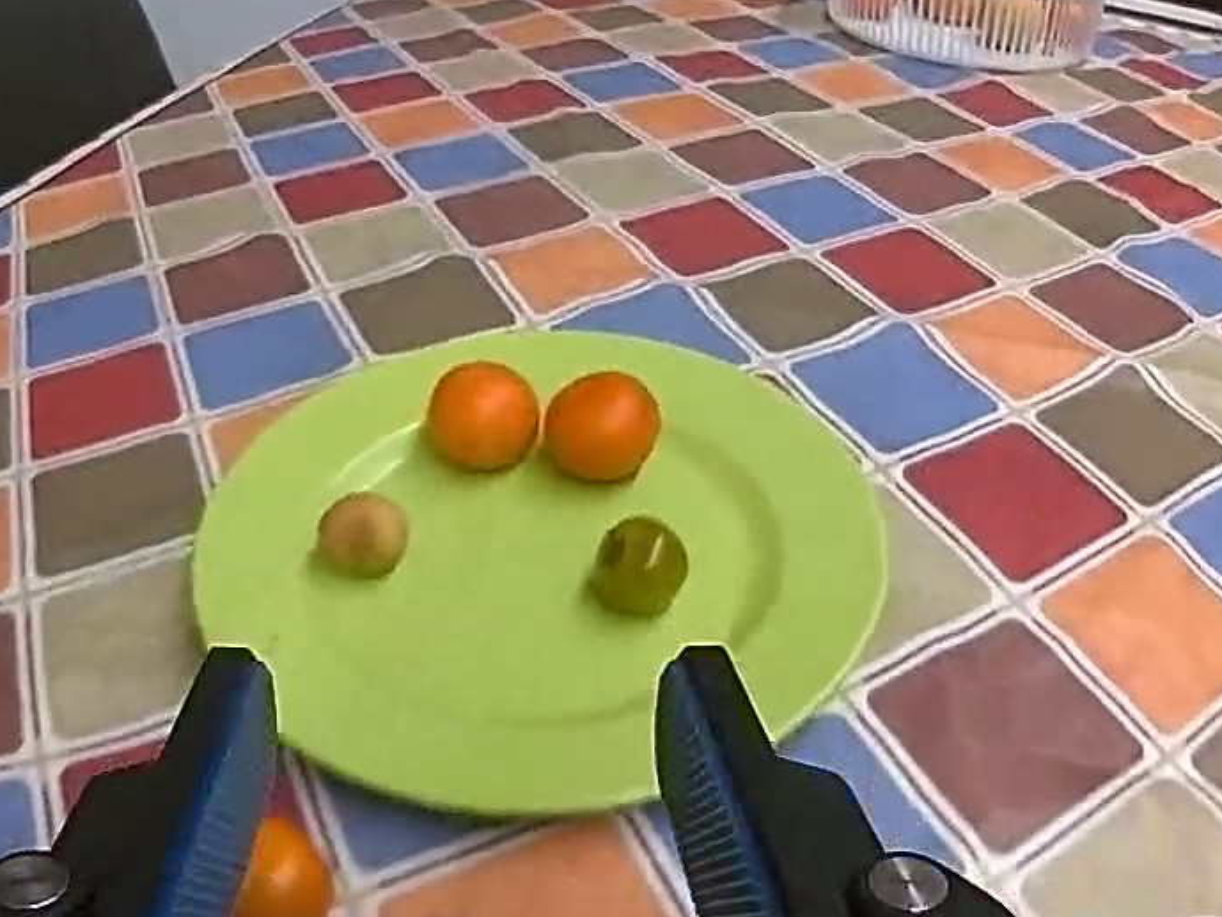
**Question:** The green tomato near (641,563) needs to end up where the white basket near (907,9) is; how far left/right, up/down and forward/back should it go by the camera's axes?
(A) left: 30.1 centimetres, down: 35.1 centimetres, forward: 47.4 centimetres
(B) right: 30.1 centimetres, down: 35.1 centimetres, forward: 47.4 centimetres
(C) left: 30.1 centimetres, up: 35.1 centimetres, forward: 47.4 centimetres
(D) right: 30.1 centimetres, up: 35.1 centimetres, forward: 47.4 centimetres
**Answer:** D

**Question:** In the frame, which way do you look from the green plate near (472,681) to find the white basket near (907,9): down or up?
(A) up
(B) down
**Answer:** A

**Question:** Which way, left or right, should the green plate near (472,681) be dragged across the image to reach the white basket near (907,9)?
(A) left
(B) right
**Answer:** B

**Question:** Is the green plate near (472,681) narrow enough to be grasped by fingers that can open only to 30 centimetres?
(A) Yes
(B) No
**Answer:** A

**Question:** Using the white basket near (907,9) as the baseline, is the green plate near (472,681) farther from the camera or closer to it?
(A) closer
(B) farther
**Answer:** A

